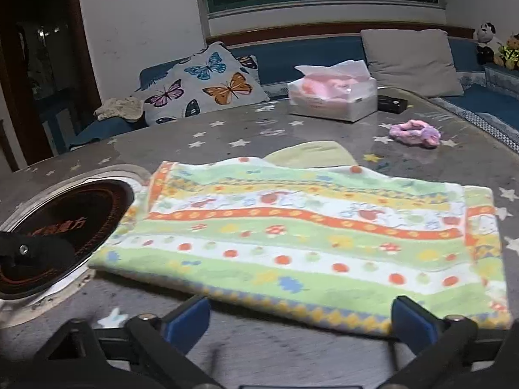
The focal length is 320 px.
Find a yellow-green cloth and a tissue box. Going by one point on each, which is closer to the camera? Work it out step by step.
Yellow-green cloth: pixel (309, 153), depth ≈ 34.2 cm
Tissue box: pixel (333, 95), depth ≈ 45.9 cm
Compare the depths: 34.2 < 45.9
Closer to the camera: yellow-green cloth
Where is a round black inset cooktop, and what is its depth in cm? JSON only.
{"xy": [64, 226], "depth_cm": 32.4}
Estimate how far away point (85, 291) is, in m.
0.224
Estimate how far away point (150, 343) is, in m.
0.073
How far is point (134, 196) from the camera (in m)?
0.360
